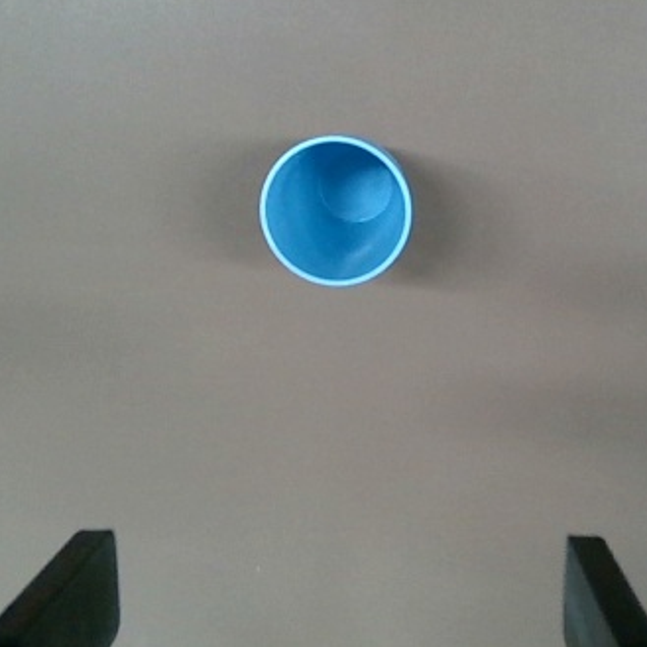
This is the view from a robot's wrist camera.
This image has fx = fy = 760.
* **the cup at pixel (x=335, y=209) forward offset from the jaw tips along the gripper's pointing direction:** 34.1 cm
* **jaw alignment to the cup at pixel (x=335, y=209):** left by 2.7 cm and up by 6.4 cm
